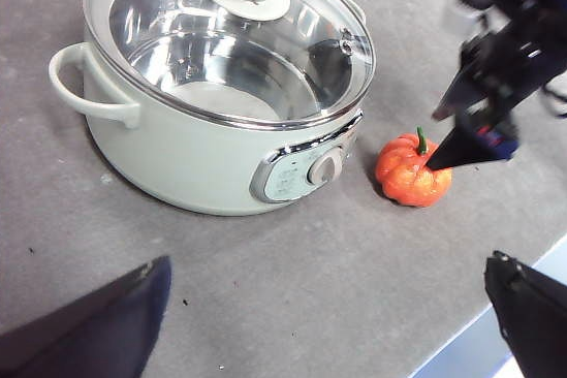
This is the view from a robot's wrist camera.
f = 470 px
left/right distance from the fingertips to the lid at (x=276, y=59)
Write numbers in words. -> left six centimetres
How much should the claw move across and up or down to aim at the pot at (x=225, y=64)? Write numbers in words. -> left twelve centimetres / up zero centimetres
After a 80 centimetres push forward along its pointing axis, is the end effector still shy of the lid? -> nope
How much further along its pointing direction must the tool tip go to reach the level of the pot? Write numbers in words. -> forty-one centimetres
how far is the knob at (x=326, y=168) in front of gripper along the direction its pointing
Write numbers in words. -> twenty-six centimetres
